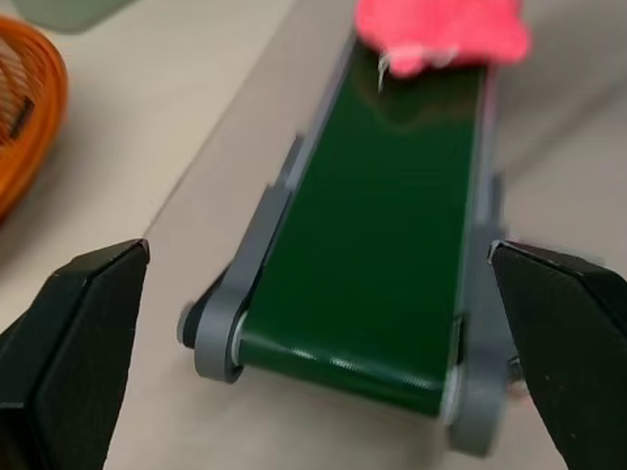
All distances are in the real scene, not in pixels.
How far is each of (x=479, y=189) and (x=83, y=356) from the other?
22.2cm

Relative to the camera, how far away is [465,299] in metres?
0.210

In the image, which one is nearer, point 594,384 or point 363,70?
point 594,384

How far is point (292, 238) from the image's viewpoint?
237mm

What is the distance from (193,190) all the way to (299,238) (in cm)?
13.9

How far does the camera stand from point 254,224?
24.1cm

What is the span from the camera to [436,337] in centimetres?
20.2

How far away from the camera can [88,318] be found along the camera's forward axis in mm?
69

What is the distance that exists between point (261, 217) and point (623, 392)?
0.189 m

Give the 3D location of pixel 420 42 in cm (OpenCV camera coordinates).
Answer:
(6.1, -11.1, 29.9)

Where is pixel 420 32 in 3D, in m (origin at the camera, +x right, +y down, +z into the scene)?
(0.062, -0.119, 0.303)

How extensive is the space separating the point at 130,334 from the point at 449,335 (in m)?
0.141

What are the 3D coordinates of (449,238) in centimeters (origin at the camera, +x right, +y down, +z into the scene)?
(6.0, 0.2, 23.4)

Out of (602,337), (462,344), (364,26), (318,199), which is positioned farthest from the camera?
(364,26)

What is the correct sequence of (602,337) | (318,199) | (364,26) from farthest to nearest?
(364,26) → (318,199) → (602,337)

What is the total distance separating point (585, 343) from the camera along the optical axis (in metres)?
0.077

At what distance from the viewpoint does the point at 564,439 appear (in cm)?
8.2

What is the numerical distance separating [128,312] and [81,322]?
21 mm

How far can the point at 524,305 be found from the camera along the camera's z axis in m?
0.095

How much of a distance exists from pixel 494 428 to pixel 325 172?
0.462 feet

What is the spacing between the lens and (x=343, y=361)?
0.200 meters

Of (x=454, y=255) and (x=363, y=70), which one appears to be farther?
(x=363, y=70)
